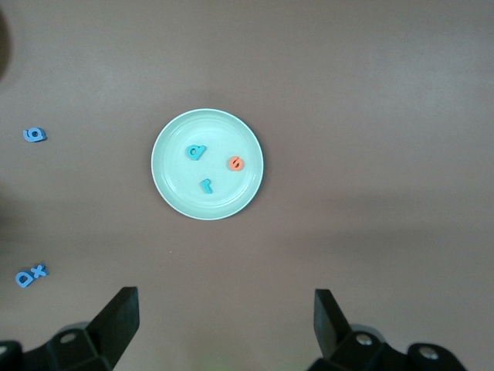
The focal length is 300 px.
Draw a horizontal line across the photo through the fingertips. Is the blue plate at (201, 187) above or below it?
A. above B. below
A. above
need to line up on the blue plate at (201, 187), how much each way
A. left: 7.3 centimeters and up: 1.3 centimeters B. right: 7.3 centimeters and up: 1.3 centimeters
A. left: 7.3 centimeters and up: 1.3 centimeters
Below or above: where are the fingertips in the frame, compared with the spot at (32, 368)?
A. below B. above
B. above
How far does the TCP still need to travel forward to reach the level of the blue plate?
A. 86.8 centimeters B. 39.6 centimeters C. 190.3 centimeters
B. 39.6 centimeters
